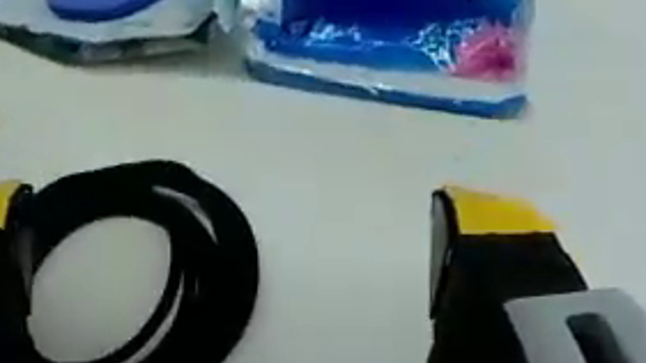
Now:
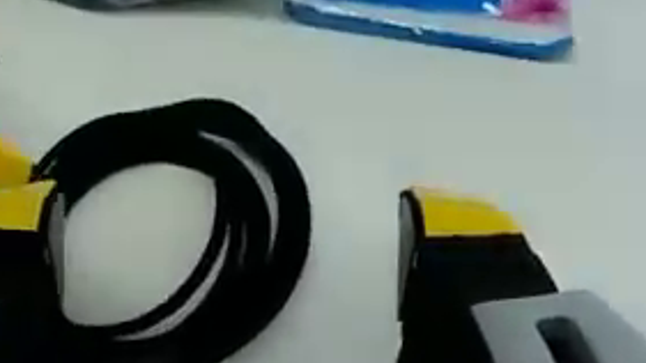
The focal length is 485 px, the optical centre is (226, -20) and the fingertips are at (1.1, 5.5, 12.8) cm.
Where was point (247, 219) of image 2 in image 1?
[199, 268]
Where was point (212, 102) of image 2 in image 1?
[169, 163]
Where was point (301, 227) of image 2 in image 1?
[250, 276]
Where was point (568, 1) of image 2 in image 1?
[524, 56]
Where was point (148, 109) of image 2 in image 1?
[112, 166]
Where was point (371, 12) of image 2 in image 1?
[327, 71]
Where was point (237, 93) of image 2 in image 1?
[192, 154]
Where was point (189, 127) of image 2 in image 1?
[148, 183]
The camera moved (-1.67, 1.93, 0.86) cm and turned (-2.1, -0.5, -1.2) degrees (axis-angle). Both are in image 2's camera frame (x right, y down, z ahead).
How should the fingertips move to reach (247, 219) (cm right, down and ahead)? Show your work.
Same point in image 1: (199, 268)
Lens distortion: too large to triangulate
Depth by eye ≈ 13.8 cm
Right of the camera ≈ 0.6 cm
Down from the camera ≈ 7.5 cm
Offset = (right, down, depth) - fingertips = (0.6, 7.5, 13.8) - (1.1, 5.5, 12.8) = (-0.5, 2.0, 1.0) cm
Between the fingers? no
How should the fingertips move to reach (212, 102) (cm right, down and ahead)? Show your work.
Same point in image 1: (169, 163)
Lens distortion: small
Corrected for the turn = (169, 163) rotated by (2.1, 0.5, 1.2) degrees = (170, 142)
Shift in x = 170 - 212 = -42 px
Pixels from centre = 170 - 226 = -56 px
Depth = (focal length * move right - pixels from centre * move ahead) / shift = (485 * (-1.67) - (-56) * 0.86) / (-42) = (-809.95 - (-48.16)) / (-42) = -761.79 / (-42) = 18.1 cm
Right of the camera = (x - centre x) * depth / focal length = (212 - 226) * 18.1 / 485 = -0.5 cm
Down from the camera = (y - centre y) * depth / focal length = (102 - (-20)) * 18.1 / 485 = 4.6 cm
Offset = (right, down, depth) - fingertips = (-0.5, 4.6, 18.1) - (1.1, 5.5, 12.8) = (-1.6, -0.9, 5.3) cm
Between the fingers? no
